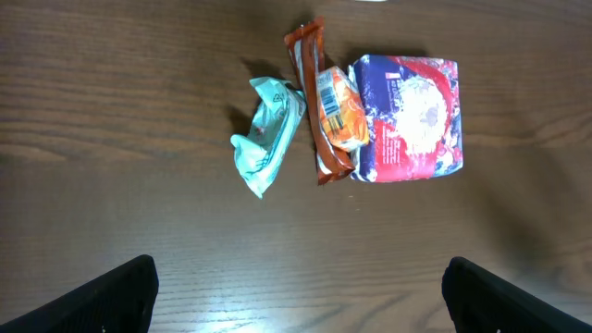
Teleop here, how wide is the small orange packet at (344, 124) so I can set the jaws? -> 4.1 cm.
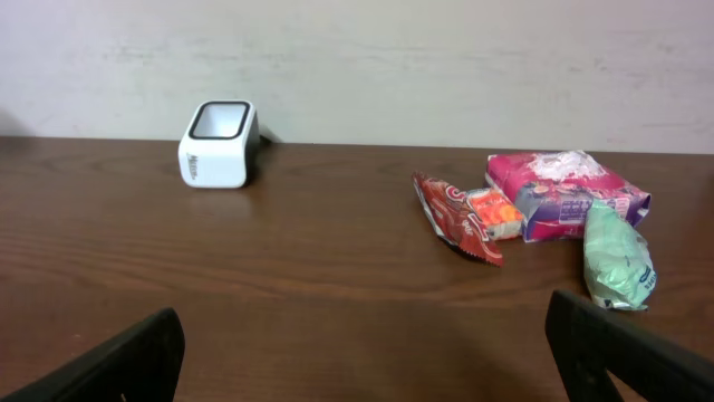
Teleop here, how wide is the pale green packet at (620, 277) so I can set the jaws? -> 5.1 cm.
